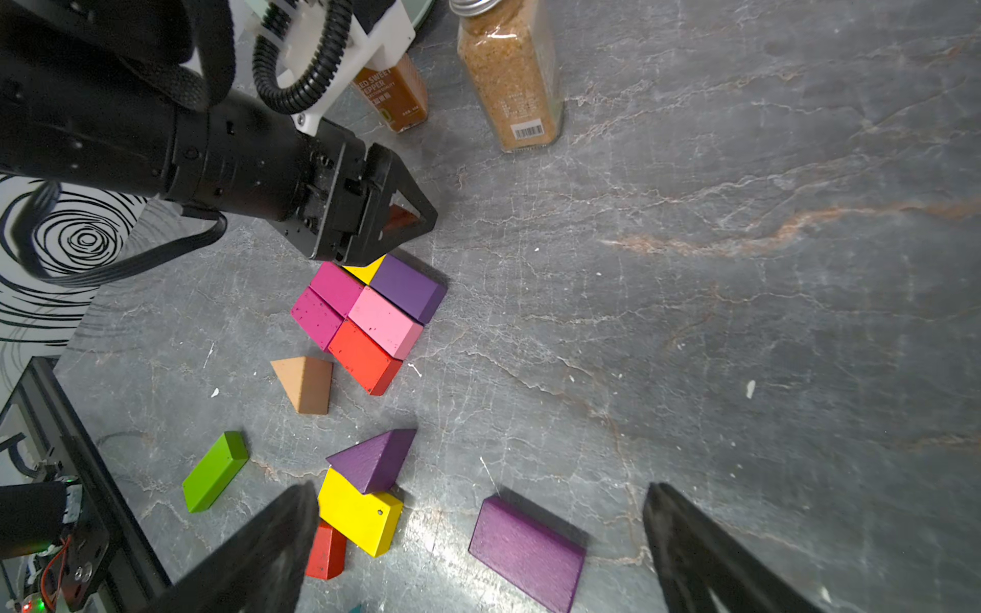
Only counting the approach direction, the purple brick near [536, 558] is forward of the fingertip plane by 0.044 m.
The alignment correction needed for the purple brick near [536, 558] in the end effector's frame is 0.029 m right and 0.104 m down.
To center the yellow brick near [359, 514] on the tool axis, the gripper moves 0.082 m left and 0.130 m down.
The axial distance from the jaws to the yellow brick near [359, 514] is 0.083 m.
